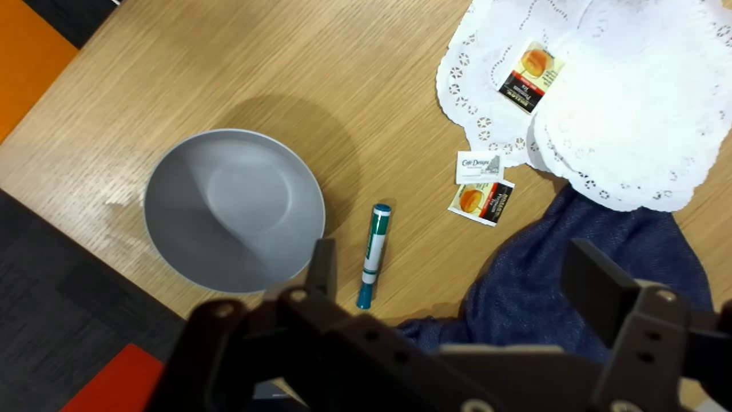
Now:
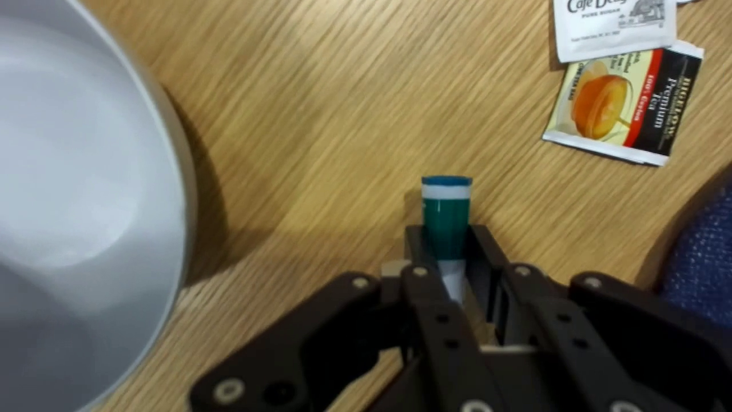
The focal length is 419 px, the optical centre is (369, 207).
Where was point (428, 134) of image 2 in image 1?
[402, 201]
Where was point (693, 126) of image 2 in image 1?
[507, 213]
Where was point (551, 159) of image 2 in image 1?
[450, 217]
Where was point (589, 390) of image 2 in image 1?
on the gripper
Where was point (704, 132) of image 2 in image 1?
[513, 215]
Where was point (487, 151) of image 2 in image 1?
[424, 211]
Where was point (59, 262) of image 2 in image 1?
[252, 230]
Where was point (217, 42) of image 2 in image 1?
[328, 157]
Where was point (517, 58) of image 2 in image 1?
[441, 178]
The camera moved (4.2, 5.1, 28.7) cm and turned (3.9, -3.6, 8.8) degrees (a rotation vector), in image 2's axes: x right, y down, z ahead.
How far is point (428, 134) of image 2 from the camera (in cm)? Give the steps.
Match in image 1: (402, 201)
Lens distortion: small
With the camera's turn undone = (402, 201) rotated by (-3.9, 3.6, -8.8) degrees = (429, 222)
Disparity in y = 222 − 134 = 88 px
Pixels from centre = 222 − 207 = 15 px
Depth = (focal length × move down − pixels from centre × move ahead) / disparity = (419 × 5.1 − 15 × 28.7) / 88 = (2136.9 − 430.5) / 88 = 1706.4 / 88 = 19.4 cm
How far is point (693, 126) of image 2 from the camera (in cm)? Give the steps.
Match in image 1: (507, 213)
Lens distortion: small
With the camera's turn undone = (507, 213) rotated by (-3.9, 3.6, -8.8) degrees = (538, 218)
Disparity in x = 538 − 693 = -155 px
Pixels from centre = 538 − 369 = 169 px
Depth = (focal length × move right − pixels from centre × move ahead) / disparity = (419 × 4.2 − 169 × 28.7) / (-155) = (1759.8 − 4850.3) / (-155) = -3090.5 / (-155) = 19.9 cm
